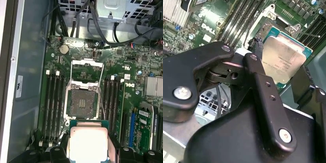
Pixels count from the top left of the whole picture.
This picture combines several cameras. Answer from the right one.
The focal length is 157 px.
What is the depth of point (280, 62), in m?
0.152
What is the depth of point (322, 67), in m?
0.264
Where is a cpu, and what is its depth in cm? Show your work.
Pixel: (284, 59)
Opposite edges: (263, 47), (298, 69)
Size in pixels = √((298 - 263)² + (69 - 47)²) = 41 px
Real size ≈ 4.1 cm
Depth = focal length · real size / size in pixels = 157 · 4.1 / 41 = 15.7 cm
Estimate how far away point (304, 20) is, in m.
0.266
